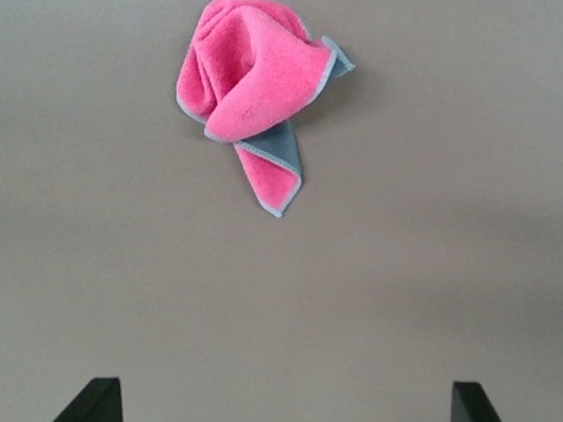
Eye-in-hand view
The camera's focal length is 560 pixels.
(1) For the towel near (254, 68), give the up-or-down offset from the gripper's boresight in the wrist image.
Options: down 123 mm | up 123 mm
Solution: up 123 mm
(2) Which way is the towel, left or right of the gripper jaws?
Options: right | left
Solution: left
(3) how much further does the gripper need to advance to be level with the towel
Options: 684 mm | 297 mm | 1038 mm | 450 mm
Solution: 297 mm
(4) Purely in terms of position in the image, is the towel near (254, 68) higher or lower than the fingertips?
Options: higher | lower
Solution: higher
